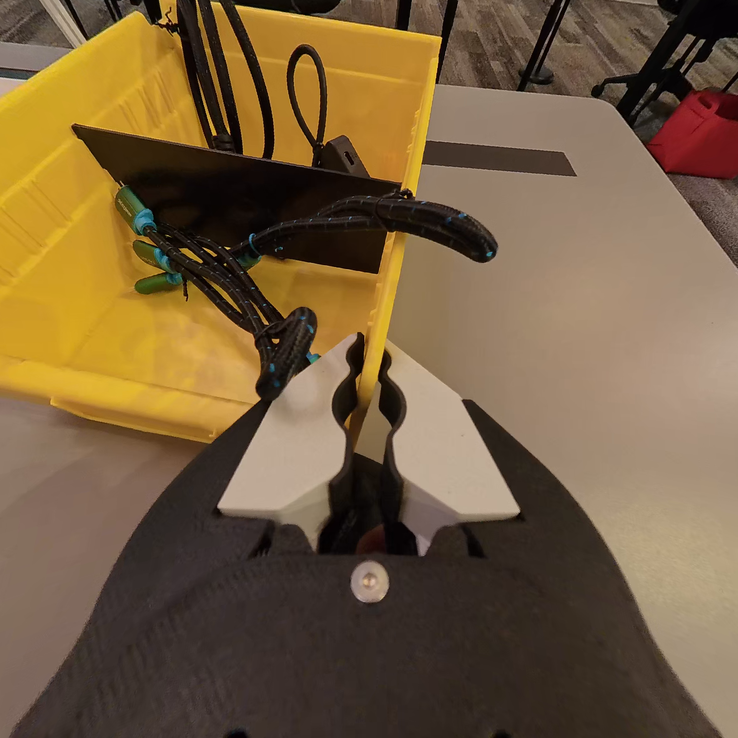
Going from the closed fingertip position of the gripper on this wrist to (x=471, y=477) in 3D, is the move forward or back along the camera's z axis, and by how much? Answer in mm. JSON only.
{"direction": "back", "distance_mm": 81}

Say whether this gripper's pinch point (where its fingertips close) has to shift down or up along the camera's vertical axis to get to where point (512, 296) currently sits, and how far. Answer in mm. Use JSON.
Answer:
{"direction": "up", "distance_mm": 46}

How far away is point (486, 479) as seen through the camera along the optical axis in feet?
0.23

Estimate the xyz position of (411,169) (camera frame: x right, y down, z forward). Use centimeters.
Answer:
(2.2, -10.1, 15.7)

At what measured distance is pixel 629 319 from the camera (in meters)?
0.26

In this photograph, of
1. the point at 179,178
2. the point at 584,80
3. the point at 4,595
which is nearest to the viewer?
the point at 4,595

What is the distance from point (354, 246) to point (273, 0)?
61.51 inches

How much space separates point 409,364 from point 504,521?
0.195 feet

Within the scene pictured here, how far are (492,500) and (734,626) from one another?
0.23 meters

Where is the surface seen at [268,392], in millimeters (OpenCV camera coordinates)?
(-29, 7, 90)

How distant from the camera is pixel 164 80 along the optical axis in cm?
23.1

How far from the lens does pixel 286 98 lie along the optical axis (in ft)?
0.85

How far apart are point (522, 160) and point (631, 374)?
27.5 centimetres

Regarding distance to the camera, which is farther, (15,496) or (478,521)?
(15,496)

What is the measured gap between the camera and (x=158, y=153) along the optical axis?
186mm

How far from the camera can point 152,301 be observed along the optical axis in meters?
0.23

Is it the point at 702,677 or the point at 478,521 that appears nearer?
the point at 478,521

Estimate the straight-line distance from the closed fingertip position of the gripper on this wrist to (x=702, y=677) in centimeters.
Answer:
23.8

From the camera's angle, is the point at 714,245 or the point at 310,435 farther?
the point at 714,245

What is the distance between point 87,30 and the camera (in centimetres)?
192.6

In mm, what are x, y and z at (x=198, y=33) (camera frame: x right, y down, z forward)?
(-113, -221, 204)

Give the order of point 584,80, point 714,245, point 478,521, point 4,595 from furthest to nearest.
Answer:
point 584,80, point 714,245, point 4,595, point 478,521

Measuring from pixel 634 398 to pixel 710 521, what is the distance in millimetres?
82

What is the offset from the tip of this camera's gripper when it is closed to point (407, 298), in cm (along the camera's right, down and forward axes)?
(3.1, -4.3, 9.9)

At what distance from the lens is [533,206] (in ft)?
1.05

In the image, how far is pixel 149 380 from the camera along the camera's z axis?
7.92 inches
